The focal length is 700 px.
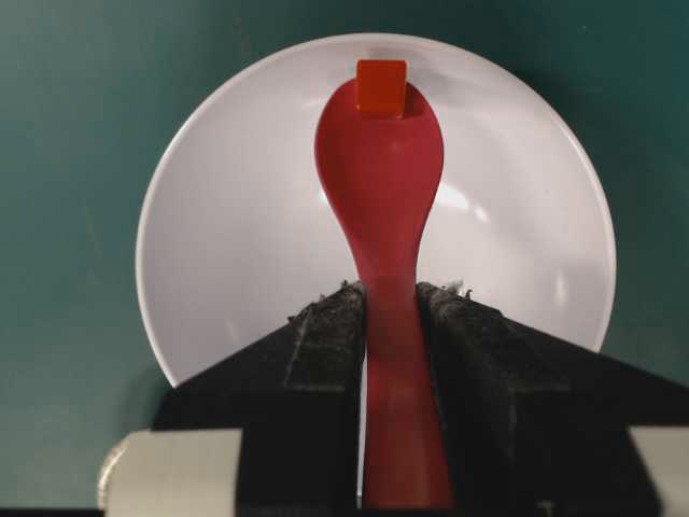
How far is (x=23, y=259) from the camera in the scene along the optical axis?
0.31 m

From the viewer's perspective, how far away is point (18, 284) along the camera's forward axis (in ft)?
1.04

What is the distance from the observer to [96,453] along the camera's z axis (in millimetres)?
335

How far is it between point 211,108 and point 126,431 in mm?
176

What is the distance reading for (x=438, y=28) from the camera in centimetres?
27.5

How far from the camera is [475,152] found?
0.847 feet

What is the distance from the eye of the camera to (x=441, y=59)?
218 millimetres

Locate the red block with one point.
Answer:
(382, 87)

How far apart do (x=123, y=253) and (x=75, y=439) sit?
0.317 ft

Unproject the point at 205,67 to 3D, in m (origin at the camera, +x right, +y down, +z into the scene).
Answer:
(-0.055, -0.082, 0.286)

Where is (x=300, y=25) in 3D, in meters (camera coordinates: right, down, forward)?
(-0.016, -0.097, 0.279)

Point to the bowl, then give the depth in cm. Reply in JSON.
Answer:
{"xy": [216, 215], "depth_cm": 26.1}

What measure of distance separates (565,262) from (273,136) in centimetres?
11.3

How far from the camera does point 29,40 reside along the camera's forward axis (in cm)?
29.0

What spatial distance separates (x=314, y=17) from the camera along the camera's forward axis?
278 millimetres

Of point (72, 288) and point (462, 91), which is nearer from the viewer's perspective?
point (462, 91)

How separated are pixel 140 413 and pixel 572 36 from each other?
0.816 feet

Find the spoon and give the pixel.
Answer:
(379, 173)

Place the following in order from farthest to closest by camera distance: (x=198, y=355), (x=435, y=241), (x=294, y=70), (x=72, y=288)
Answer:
(x=72, y=288), (x=435, y=241), (x=198, y=355), (x=294, y=70)

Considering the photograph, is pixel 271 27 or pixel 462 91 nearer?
pixel 462 91
